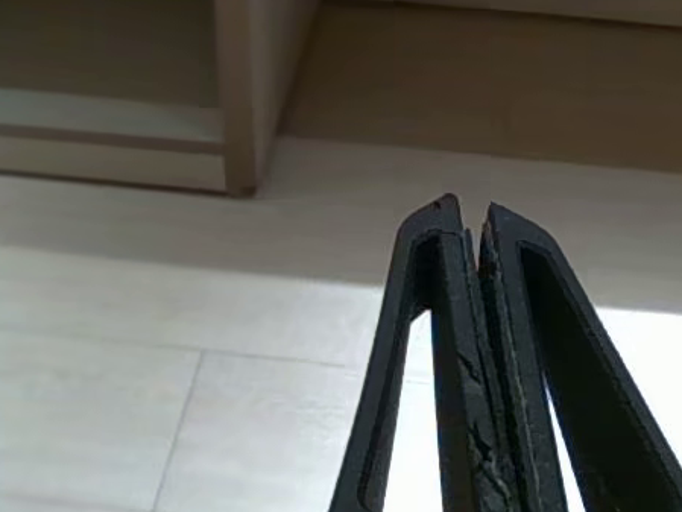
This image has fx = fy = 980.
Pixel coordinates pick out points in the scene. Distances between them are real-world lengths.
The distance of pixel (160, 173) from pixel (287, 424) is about 39.4 centimeters.
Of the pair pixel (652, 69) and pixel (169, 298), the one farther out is pixel (652, 69).
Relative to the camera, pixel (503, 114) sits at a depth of 133.0 centimeters.
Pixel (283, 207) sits 118.0 centimeters from the camera.
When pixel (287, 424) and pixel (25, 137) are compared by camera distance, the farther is pixel (25, 137).
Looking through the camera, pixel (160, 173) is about 118.6 centimeters away.
